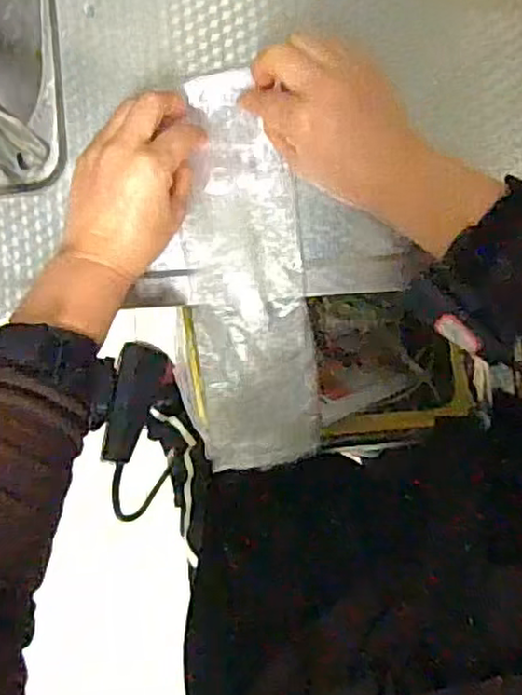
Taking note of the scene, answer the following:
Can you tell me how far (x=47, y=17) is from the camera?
0.480m

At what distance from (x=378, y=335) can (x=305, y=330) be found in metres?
0.228

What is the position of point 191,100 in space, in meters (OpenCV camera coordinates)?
(-0.051, -0.181, 0.464)

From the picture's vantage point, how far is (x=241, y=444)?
0.484 m

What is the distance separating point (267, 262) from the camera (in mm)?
482

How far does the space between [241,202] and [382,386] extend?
10.69 inches

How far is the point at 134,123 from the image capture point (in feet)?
1.329

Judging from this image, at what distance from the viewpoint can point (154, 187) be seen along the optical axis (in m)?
0.404

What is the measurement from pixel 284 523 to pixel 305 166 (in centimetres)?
22.7

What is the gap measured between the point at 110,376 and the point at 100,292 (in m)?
0.050

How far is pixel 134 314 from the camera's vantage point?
557 mm

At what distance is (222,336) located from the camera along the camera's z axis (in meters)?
0.479

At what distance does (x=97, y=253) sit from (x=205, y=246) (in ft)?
0.303

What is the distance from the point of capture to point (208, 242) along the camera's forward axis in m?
0.477

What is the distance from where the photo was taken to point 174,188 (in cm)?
43.5

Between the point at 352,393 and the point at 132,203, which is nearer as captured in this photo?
the point at 132,203

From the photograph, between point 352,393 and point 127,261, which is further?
point 352,393

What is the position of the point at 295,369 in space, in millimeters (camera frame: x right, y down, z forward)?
(23, 10, 489)

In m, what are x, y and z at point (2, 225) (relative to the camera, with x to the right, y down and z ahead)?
(-0.197, -0.095, 0.494)

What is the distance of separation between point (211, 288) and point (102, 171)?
11.6 centimetres
